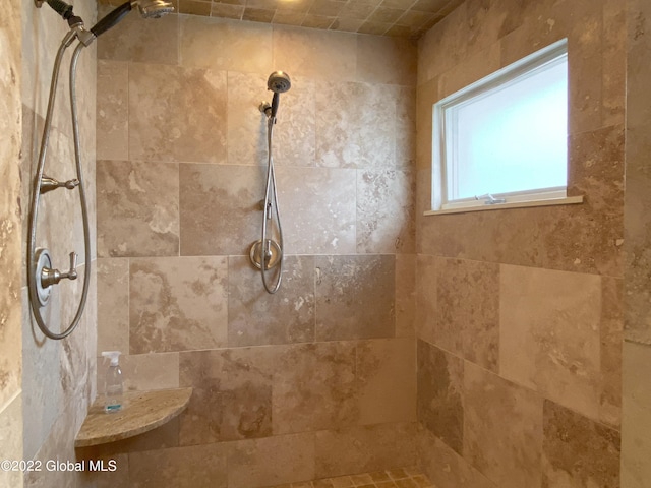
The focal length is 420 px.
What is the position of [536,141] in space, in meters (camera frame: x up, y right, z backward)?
(0.40, 0.83, -1.66)

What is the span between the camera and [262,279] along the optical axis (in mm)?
2061

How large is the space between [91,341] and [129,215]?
0.59 m

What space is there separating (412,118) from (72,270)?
180 cm

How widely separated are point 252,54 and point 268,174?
1.98 feet

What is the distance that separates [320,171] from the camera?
2188mm

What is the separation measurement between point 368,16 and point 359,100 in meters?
0.39

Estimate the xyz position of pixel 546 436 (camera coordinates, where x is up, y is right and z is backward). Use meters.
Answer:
(-0.68, 0.78, -1.48)

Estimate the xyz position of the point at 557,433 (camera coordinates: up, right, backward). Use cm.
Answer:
(-65, 80, -144)

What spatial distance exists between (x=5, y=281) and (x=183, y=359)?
1665mm

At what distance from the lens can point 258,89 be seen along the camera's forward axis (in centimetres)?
210

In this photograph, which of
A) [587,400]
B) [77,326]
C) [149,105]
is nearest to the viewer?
[587,400]

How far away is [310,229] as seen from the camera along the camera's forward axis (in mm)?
2184

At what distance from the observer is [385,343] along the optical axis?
2.29 meters

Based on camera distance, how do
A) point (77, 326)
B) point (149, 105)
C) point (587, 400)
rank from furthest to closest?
point (149, 105) > point (77, 326) > point (587, 400)

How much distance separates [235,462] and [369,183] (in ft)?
5.21

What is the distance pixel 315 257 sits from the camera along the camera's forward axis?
7.20ft

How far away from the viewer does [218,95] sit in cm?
205

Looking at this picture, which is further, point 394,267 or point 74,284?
point 394,267

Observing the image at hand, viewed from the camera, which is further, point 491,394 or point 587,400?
point 491,394

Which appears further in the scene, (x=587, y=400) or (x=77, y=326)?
(x=77, y=326)

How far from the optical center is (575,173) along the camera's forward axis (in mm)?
1380

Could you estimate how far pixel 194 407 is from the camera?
2053mm
